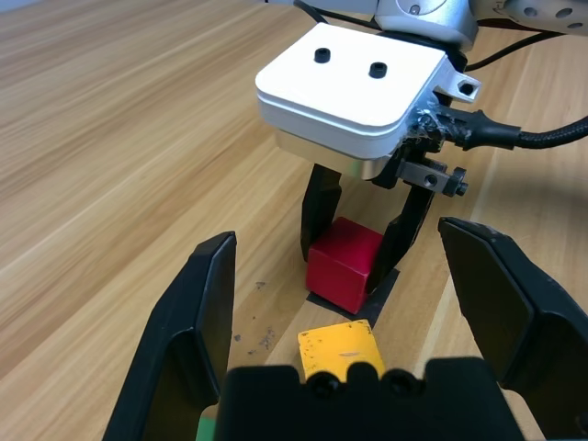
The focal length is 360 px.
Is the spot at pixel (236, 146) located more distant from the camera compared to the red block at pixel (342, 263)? Yes.
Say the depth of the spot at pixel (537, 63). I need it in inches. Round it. About 19 in.
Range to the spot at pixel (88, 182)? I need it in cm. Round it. About 35 cm.
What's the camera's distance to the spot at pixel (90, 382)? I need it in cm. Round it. About 22 cm.
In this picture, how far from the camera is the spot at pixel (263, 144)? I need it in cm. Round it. About 38 cm.
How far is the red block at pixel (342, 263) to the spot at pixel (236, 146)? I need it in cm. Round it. About 21 cm.
